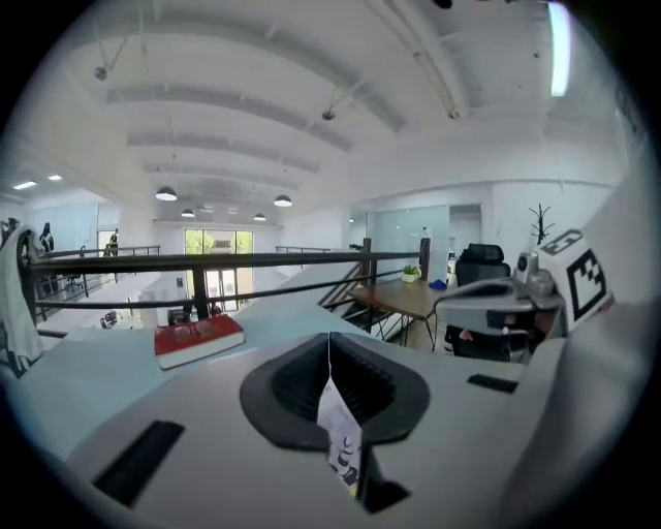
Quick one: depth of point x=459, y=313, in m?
0.131 m

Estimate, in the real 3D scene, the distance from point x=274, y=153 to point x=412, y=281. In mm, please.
5107 mm

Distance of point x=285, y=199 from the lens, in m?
4.588 m

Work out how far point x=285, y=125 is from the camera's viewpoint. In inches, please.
115.3 in

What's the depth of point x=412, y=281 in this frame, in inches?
62.8 in

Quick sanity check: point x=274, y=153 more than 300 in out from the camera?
no

